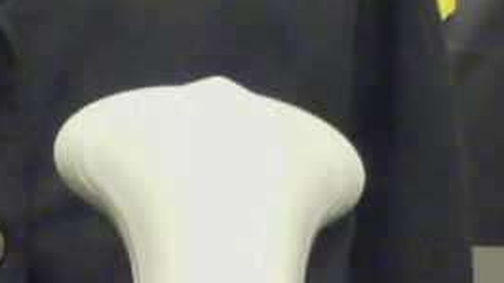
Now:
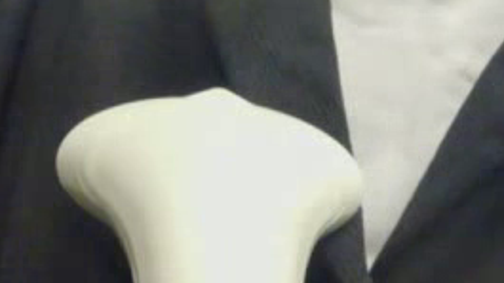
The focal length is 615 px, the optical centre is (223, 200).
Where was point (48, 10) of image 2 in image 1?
out of view
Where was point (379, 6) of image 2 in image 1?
out of view
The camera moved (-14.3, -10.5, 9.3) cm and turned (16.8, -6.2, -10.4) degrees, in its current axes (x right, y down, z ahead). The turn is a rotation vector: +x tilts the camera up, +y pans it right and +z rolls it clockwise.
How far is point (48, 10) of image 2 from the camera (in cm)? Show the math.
In image 1: out of view, so can't triangulate
Estimated depth ≈ 28.8 cm
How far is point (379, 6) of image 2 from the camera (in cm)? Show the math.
In image 1: out of view, so can't triangulate
Estimated depth ≈ 27.2 cm
